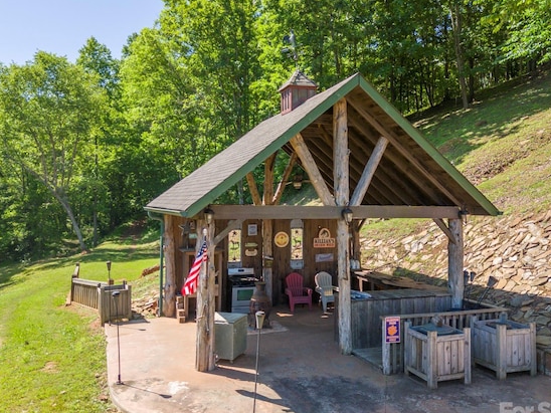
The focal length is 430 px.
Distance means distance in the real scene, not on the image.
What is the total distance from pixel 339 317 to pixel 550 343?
4.16m

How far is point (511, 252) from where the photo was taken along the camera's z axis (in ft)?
38.1

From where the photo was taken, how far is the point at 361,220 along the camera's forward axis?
50.5 ft

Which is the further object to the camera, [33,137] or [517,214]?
[33,137]

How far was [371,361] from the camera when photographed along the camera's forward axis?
28.6ft

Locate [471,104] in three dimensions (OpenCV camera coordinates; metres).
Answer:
(13.03, -6.82, 28.71)

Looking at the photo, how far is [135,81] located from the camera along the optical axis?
112 feet

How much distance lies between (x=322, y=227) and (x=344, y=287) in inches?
213

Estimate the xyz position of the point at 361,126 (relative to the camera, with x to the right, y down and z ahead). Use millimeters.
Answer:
(2001, -1865, 10037)

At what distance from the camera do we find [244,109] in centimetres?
2777

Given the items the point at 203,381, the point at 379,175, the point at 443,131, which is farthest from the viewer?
the point at 443,131

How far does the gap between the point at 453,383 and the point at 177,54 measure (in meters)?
27.1

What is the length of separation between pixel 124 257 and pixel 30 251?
15033 millimetres

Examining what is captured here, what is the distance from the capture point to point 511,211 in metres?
13.1

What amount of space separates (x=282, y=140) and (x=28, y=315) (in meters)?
12.3

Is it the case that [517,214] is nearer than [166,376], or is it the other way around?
[166,376]

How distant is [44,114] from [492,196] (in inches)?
1137

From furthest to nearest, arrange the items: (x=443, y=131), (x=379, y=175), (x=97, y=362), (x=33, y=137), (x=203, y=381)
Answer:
1. (x=33, y=137)
2. (x=443, y=131)
3. (x=379, y=175)
4. (x=97, y=362)
5. (x=203, y=381)

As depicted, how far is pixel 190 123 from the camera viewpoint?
2904 cm

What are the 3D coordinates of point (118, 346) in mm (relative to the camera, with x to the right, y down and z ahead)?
(-3367, 2995, 9169)

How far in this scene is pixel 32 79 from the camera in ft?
98.2

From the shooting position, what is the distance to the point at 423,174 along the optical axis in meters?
9.86

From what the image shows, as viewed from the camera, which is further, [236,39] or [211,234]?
[236,39]
